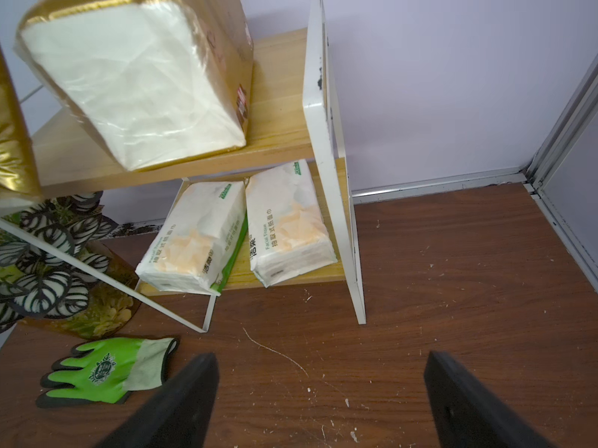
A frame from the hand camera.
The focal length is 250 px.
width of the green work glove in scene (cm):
10.5
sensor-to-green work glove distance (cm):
44.0
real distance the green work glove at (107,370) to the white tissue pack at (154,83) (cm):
51.7
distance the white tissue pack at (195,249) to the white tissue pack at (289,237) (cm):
10.1
